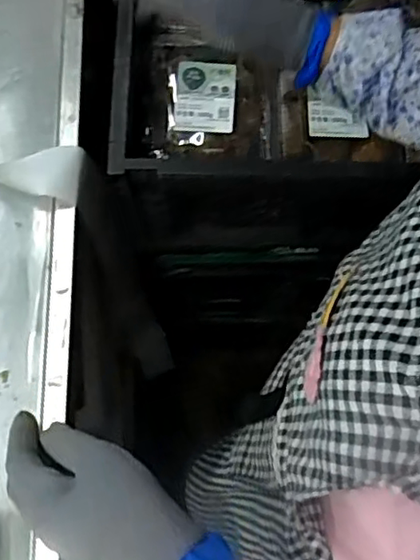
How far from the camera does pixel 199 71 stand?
668mm

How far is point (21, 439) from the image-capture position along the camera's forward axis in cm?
44.0

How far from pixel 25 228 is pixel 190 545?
375 mm

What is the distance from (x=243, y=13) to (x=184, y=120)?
180mm

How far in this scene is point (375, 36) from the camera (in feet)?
1.491

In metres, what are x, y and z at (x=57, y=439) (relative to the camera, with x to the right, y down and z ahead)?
(-0.102, 0.107, 0.439)

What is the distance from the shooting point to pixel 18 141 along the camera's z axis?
2.186 ft

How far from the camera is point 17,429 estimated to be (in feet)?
1.471

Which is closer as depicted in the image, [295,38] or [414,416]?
[414,416]

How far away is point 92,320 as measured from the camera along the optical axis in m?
1.091

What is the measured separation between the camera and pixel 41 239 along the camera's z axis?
634 millimetres

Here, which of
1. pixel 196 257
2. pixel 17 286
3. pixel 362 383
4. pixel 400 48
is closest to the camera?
pixel 362 383

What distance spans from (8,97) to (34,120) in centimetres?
4.3

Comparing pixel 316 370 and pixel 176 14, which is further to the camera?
pixel 176 14

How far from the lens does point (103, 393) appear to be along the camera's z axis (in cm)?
120.4

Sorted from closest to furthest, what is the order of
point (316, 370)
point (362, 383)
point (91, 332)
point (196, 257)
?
point (362, 383)
point (316, 370)
point (196, 257)
point (91, 332)

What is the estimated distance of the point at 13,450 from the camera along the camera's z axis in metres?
0.430

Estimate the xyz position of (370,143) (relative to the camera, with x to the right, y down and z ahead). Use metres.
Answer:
(0.164, -0.139, 0.636)

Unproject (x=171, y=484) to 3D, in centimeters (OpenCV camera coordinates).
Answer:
(-9.0, 48.0, 152.6)

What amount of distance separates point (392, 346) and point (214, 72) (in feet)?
1.551

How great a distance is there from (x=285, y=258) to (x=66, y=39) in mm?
357

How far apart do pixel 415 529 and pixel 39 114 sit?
569 mm

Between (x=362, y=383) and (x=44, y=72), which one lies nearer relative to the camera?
(x=362, y=383)
